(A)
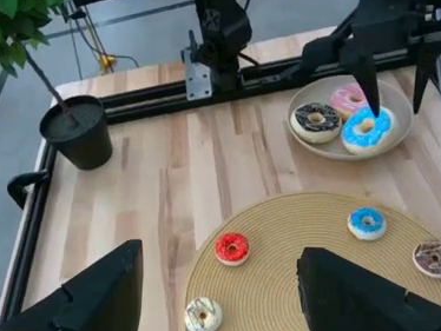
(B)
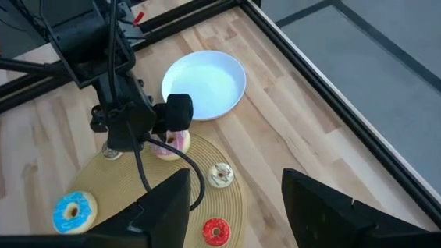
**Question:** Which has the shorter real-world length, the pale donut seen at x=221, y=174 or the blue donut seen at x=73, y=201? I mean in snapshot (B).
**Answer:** The pale donut

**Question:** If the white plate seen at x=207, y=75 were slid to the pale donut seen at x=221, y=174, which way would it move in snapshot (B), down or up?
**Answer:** Down

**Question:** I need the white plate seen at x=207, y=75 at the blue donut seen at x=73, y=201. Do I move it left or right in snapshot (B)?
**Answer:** Left

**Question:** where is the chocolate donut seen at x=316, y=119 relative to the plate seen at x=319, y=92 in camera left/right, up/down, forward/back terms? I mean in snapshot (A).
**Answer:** 20 millimeters left, 58 millimeters down, 48 millimeters back

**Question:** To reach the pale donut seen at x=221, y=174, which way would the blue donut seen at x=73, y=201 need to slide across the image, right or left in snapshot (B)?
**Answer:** Right

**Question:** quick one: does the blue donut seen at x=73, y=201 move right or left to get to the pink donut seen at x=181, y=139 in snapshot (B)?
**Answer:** Right

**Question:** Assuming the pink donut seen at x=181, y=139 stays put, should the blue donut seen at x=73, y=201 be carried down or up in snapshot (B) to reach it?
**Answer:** Up

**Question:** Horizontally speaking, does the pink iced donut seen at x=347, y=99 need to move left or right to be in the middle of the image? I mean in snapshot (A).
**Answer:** Left

